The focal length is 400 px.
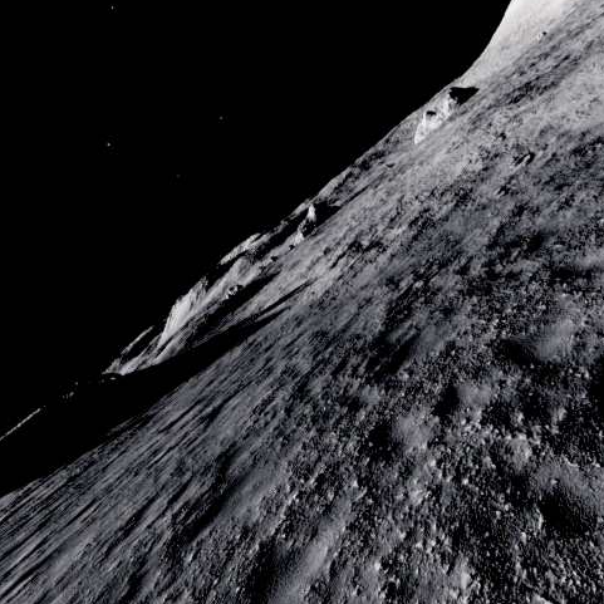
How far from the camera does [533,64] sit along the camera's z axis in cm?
5436

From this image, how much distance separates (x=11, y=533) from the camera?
14.2 m

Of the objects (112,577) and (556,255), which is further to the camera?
(556,255)

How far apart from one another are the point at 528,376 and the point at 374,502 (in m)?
2.33

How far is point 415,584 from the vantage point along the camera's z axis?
303 centimetres

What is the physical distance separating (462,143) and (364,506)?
129 ft

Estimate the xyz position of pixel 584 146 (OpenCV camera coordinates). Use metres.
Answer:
(9.52, -5.22, 12.97)

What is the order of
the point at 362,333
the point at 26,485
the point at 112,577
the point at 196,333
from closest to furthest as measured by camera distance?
the point at 112,577 → the point at 362,333 → the point at 26,485 → the point at 196,333

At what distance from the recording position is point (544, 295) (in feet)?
20.0

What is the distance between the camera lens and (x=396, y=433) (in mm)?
5169

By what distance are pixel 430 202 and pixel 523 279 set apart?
18442 millimetres

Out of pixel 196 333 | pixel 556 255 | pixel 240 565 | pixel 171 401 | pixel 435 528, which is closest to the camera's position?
pixel 435 528

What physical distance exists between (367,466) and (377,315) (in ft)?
21.7

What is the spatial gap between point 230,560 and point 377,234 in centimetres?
2553

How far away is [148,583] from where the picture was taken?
5640 mm

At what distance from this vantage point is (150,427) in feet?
55.4

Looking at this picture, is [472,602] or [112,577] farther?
[112,577]

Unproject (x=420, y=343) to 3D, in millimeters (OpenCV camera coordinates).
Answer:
(2275, 801, 7458)

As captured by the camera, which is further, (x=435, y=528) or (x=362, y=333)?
(x=362, y=333)

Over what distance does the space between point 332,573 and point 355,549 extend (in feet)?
1.01

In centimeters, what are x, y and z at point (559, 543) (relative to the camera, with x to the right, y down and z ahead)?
(183, 171, 260)

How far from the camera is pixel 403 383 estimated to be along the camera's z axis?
20.9 feet

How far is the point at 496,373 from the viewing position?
498 centimetres
